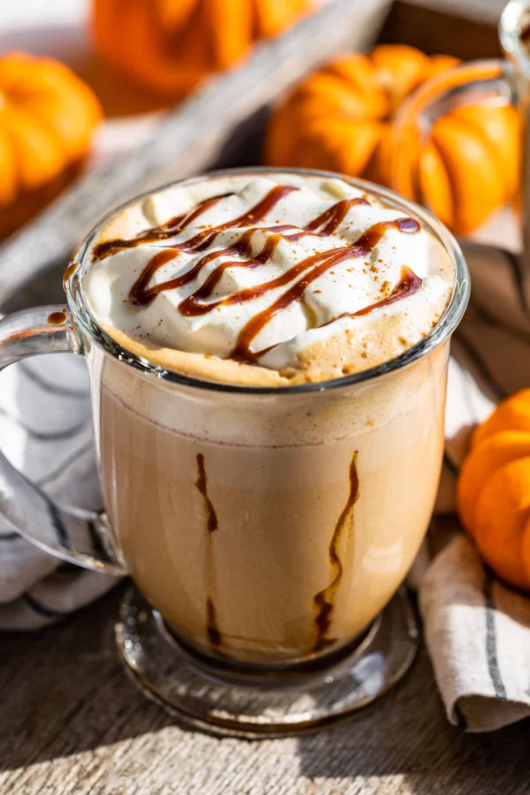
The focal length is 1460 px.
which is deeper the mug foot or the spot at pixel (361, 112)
The spot at pixel (361, 112)
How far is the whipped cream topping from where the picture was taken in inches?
12.8 inches
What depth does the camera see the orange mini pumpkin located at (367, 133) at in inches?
23.1 inches
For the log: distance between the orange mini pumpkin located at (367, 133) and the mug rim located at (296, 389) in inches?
12.1 inches
